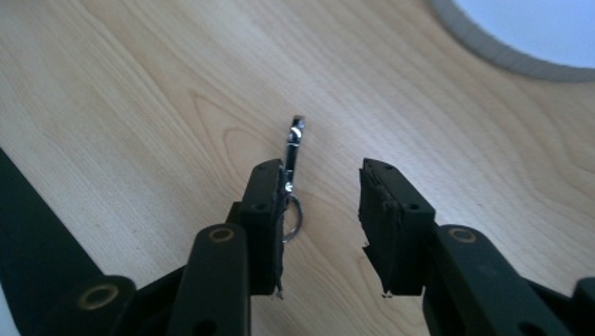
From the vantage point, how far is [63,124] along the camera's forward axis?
175 mm

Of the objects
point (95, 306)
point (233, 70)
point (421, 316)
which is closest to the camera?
point (95, 306)

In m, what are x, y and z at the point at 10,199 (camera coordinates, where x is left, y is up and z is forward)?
(0.158, -0.017, 0.168)

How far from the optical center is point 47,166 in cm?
17.1

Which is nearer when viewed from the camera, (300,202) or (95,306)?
(95,306)

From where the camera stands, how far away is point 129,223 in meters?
0.166

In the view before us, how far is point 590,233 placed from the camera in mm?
162

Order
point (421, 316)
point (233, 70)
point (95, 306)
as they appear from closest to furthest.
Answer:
point (95, 306) → point (421, 316) → point (233, 70)

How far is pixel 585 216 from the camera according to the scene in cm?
16.3

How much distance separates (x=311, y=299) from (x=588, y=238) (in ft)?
0.486

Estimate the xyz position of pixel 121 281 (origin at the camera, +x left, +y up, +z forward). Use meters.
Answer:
(0.033, -0.022, 0.058)

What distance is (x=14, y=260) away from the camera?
162 millimetres

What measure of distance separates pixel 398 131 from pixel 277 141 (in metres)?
0.067

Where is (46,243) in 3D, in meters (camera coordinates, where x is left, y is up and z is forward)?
(0.136, -0.041, 0.165)

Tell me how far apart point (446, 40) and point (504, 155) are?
0.239ft

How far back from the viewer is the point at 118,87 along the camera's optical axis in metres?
0.178

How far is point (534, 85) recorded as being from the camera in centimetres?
17.3

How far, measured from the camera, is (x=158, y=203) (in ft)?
0.549

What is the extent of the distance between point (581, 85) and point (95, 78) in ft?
0.910

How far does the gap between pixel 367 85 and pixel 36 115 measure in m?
0.191

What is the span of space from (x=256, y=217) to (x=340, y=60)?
13.1cm
